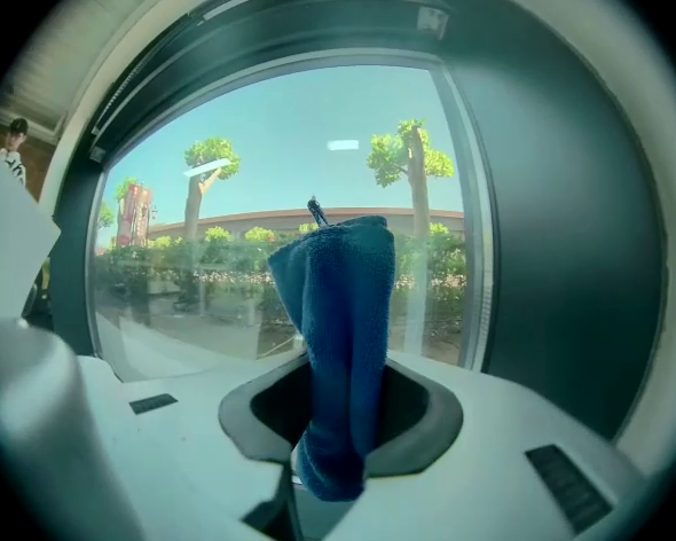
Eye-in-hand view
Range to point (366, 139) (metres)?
0.259 m
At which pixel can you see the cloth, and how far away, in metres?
(342, 344), 0.075 m
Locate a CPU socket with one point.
Can't see any CPU socket
